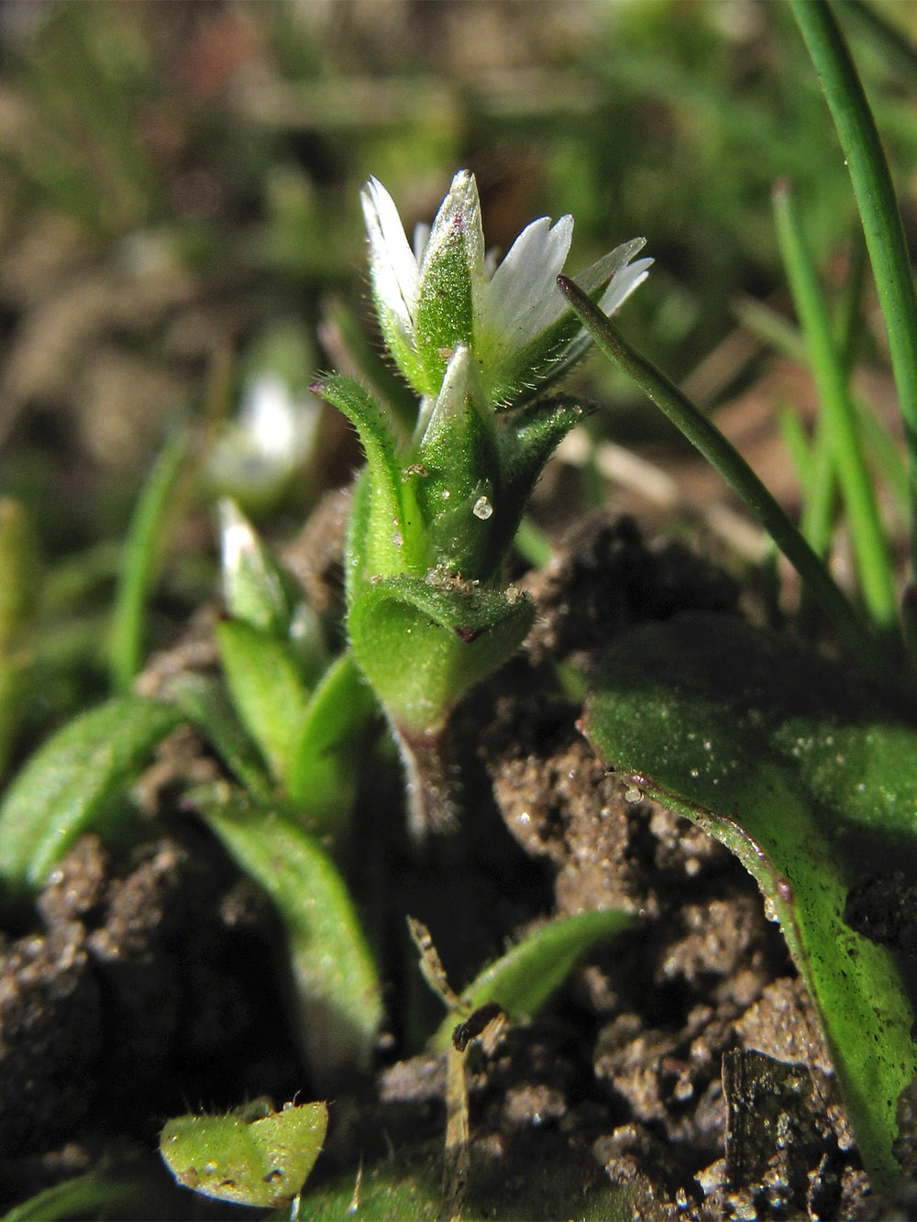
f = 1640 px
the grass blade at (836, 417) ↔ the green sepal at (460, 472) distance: 1.5 cm
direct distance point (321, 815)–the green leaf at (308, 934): 0.4 cm
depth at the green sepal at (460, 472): 4.6 cm
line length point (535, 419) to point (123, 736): 1.8 cm
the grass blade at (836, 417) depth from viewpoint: 5.5 cm
